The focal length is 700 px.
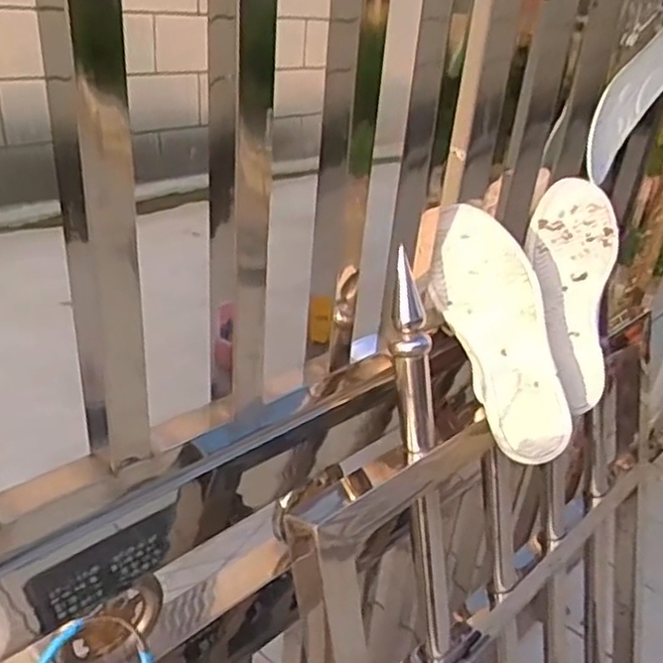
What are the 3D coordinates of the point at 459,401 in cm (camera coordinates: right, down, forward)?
(15.9, 8.7, 85.9)

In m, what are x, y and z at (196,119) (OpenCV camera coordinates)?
(-0.085, -0.133, 0.457)

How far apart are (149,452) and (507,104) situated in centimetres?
46.1

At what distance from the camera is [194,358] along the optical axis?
55.1cm

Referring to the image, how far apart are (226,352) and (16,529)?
18.4 cm

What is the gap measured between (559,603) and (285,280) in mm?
698

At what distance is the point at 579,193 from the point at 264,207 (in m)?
0.463

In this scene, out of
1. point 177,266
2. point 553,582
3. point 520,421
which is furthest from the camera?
point 553,582

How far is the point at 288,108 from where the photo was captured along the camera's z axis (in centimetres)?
55.2

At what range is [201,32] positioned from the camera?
440 millimetres

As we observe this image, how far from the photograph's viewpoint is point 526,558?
1055 millimetres

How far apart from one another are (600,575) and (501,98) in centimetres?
83.6

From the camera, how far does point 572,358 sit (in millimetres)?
762

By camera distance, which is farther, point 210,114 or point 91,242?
point 210,114

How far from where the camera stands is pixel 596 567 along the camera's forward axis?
111.9 cm

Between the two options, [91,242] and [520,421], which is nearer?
[91,242]

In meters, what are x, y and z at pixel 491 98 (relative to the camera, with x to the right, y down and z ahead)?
(0.152, -0.219, 0.669)

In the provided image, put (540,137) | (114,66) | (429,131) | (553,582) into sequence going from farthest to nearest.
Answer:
1. (553,582)
2. (540,137)
3. (429,131)
4. (114,66)

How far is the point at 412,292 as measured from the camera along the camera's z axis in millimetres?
618

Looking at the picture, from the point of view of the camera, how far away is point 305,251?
1.936 feet

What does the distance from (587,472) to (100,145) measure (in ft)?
2.850

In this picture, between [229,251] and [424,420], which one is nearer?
[229,251]

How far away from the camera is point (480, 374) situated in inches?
27.02
